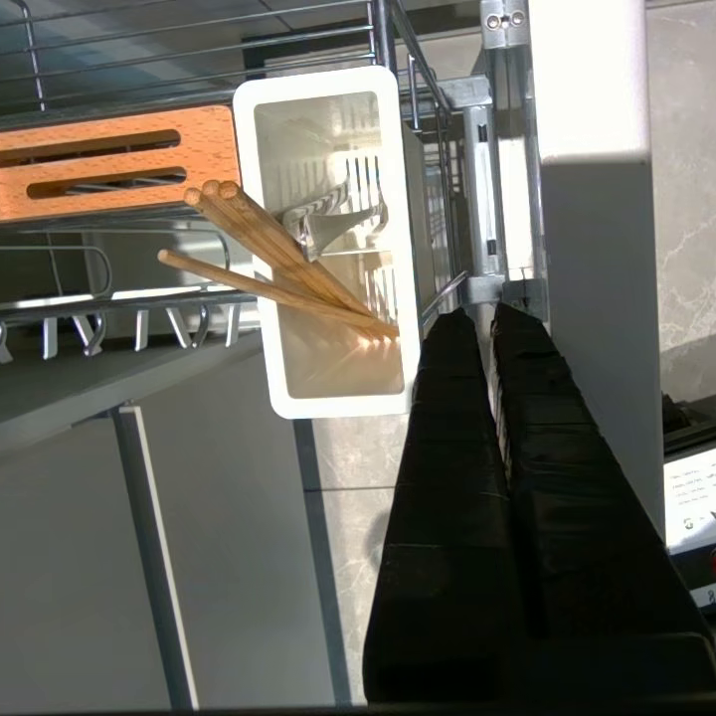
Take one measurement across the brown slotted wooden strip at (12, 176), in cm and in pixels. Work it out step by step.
Real size ~ 4.8 cm
Edge pixels: (7, 132), (18, 221)
Size in pixels = sqrt((18 - 7)**2 + (221 - 132)**2) = 90 px
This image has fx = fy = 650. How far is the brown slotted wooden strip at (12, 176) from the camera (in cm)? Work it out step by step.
Depth = focal length * real size / size in pixels = 650 * 4.8 / 90 = 34.7 cm
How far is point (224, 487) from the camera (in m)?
0.63
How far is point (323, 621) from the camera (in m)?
0.89
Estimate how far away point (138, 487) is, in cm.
51.2
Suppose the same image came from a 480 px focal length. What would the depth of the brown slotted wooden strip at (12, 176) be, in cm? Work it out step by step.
Depth = focal length * real size / size in pixels = 480 * 4.8 / 90 = 25.6 cm
